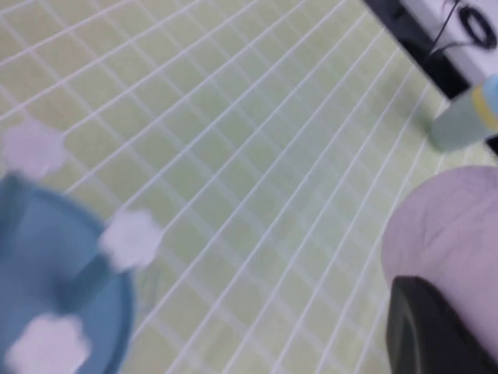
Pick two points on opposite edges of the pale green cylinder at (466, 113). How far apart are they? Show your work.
Physical size: about 6.9 cm
Opposite edges: (458, 96), (481, 140)
Apparent size = sqrt((481 - 458)^2 + (140 - 96)^2) = 50 px
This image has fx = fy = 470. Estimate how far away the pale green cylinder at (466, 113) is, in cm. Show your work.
Distance = focal length * physical size / apparent size = 470 * 6.9 / 50 = 64.9 cm
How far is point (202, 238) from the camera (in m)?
0.402
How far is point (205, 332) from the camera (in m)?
0.363
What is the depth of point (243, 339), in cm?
37.7
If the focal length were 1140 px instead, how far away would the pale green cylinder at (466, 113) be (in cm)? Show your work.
Distance = focal length * physical size / apparent size = 1140 * 6.9 / 50 = 157.3 cm
